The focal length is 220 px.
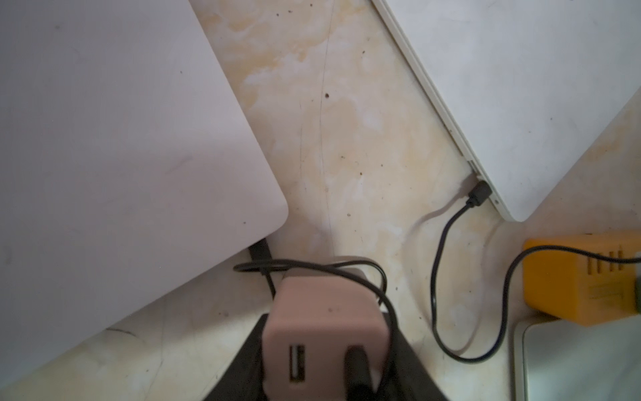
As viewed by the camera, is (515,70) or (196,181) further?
(515,70)

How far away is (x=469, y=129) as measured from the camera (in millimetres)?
143

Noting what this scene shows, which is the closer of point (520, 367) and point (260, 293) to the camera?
point (260, 293)

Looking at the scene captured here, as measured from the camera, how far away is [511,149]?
0.151 meters

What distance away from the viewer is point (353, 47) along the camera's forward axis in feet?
0.447

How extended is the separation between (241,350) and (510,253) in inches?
7.45

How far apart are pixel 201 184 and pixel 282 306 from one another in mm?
62

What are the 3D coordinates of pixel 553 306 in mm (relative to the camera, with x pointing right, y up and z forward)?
(155, -68, 151)

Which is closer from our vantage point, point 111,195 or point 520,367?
point 111,195

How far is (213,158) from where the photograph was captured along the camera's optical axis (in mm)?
103

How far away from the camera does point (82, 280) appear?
0.090 m

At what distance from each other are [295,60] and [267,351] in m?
0.131

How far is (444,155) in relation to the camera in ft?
0.499

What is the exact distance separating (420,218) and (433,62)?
9.1 cm

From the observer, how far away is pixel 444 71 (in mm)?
140

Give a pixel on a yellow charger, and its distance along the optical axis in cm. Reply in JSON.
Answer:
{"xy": [583, 277], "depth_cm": 14.1}

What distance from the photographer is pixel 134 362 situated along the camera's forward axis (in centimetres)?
10.5

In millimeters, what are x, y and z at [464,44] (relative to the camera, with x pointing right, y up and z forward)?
(91, 93, 144)
